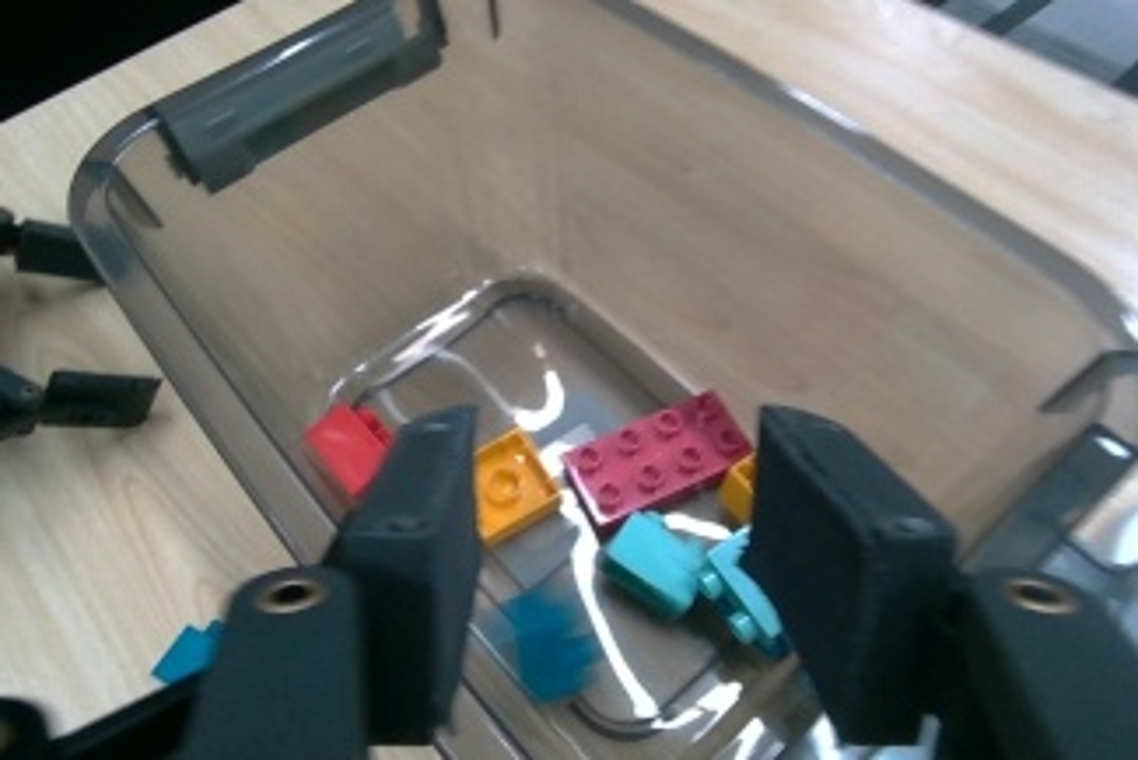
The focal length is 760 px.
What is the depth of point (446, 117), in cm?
27.0
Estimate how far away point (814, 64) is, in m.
0.403
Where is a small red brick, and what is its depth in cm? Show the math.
Pixel: (348, 446)
Opposite edges: (326, 469), (378, 417)
Span in pixels = √((378 - 326)² + (469 - 417)²) = 74 px
Actual span ≈ 2.6 cm
Distance from the camera = focal length · actual span / span in pixels = 760 · 2.6 / 74 = 26.7 cm
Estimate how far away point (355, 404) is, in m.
0.309
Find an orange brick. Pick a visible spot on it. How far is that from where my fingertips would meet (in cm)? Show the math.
Where the fingertips would meet: at (614, 464), depth ≈ 11.2 cm
Orange brick: at (516, 485), depth ≈ 27.1 cm
Ahead = object depth - fingertip depth = 27.1 - 11.2 = 15.9 cm
Right of the fingertips ≈ -2.2 cm
Down from the fingertips ≈ 1.7 cm
Total distance = √(ahead² + right² + down²) = √(15.9² + (-2.2)² + 1.7²) = 16.1 cm
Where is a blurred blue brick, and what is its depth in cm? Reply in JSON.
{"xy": [547, 642], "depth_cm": 24.8}
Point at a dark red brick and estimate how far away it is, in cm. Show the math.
Pixel: (656, 453)
Opposite edges: (578, 496), (735, 426)
Span in pixels = √((735 - 578)² + (496 - 426)²) = 172 px
Actual span ≈ 6.2 cm
Distance from the camera = focal length · actual span / span in pixels = 760 · 6.2 / 172 = 27.4 cm
